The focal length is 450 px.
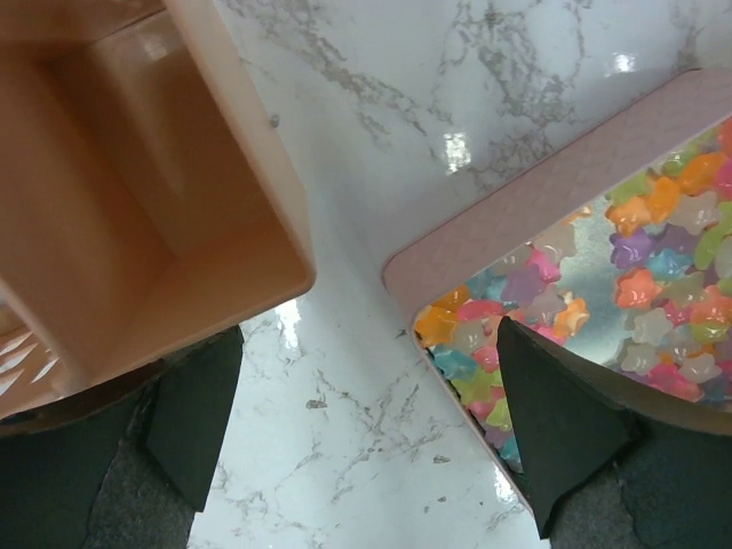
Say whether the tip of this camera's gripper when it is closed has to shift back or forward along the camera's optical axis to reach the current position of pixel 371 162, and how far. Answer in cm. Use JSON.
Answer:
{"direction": "forward", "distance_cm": 3.8}

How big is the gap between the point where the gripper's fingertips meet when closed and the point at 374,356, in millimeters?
79

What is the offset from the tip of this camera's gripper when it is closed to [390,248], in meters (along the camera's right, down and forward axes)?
(0.010, -0.031, 0.055)

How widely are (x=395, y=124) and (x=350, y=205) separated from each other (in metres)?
0.038

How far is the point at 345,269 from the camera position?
0.204 m

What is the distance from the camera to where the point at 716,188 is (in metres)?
0.206

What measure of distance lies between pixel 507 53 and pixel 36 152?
6.67 inches

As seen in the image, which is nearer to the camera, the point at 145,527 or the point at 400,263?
the point at 145,527

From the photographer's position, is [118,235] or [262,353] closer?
[118,235]

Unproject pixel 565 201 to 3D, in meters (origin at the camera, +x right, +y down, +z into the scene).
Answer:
(0.071, -0.027, 0.164)

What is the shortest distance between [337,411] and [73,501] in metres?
0.175

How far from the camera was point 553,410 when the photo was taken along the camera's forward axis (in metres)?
0.103

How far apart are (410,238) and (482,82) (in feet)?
0.233

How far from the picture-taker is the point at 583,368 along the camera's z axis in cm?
9.9

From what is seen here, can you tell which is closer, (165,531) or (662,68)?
(165,531)

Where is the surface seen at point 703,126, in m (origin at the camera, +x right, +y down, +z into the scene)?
(0.113, -0.051, 0.152)

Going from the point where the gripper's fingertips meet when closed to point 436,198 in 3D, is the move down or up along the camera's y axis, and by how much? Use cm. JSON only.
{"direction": "up", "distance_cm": 5.3}

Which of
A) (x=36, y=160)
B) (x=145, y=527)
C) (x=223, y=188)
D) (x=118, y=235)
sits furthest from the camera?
(x=223, y=188)

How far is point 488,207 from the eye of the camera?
0.194 m

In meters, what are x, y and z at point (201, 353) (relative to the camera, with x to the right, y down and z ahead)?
(-0.044, 0.020, 0.115)

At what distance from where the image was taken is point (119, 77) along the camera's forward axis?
16.0cm

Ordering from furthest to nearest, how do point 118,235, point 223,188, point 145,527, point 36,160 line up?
point 223,188 > point 118,235 > point 36,160 > point 145,527

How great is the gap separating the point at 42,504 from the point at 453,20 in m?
0.186

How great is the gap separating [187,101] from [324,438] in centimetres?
17.5

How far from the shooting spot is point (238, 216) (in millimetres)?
186

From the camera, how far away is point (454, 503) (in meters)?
0.279

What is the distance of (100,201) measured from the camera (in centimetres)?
15.5
